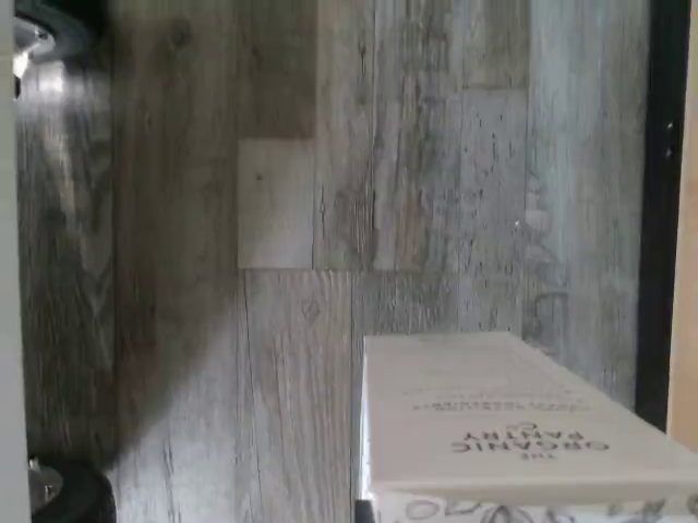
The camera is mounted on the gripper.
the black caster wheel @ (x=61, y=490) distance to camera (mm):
480
